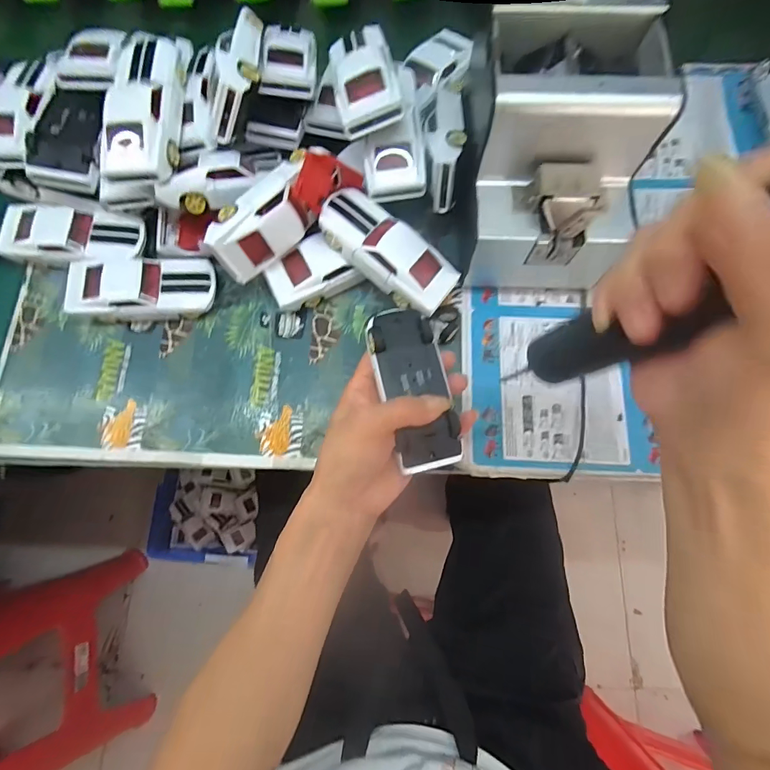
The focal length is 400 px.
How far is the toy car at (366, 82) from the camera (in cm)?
33.9
